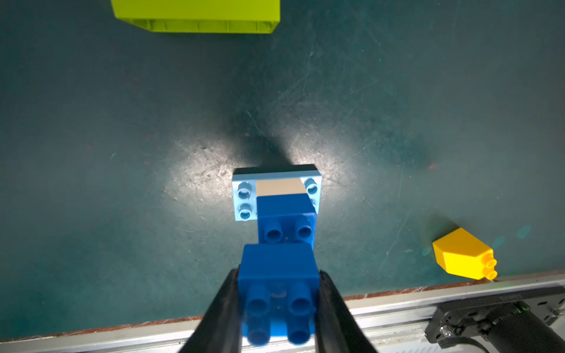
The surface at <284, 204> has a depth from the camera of 4.1 inches.
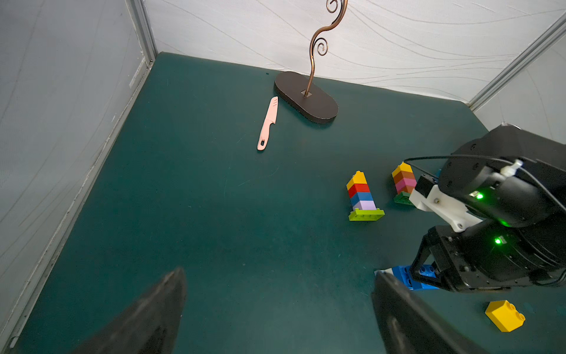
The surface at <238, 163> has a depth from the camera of 17.1 inches.
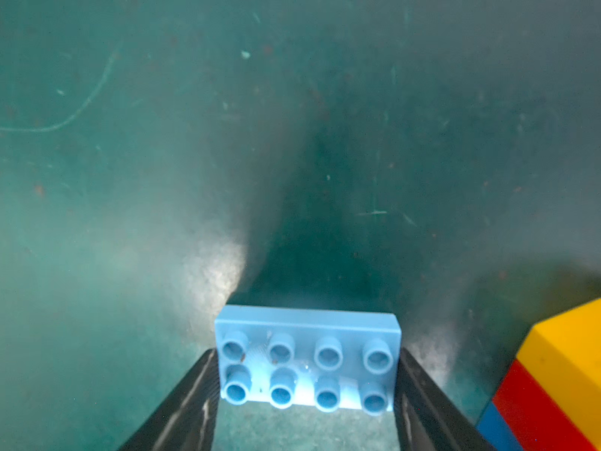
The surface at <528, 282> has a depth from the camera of 3.4 inches.
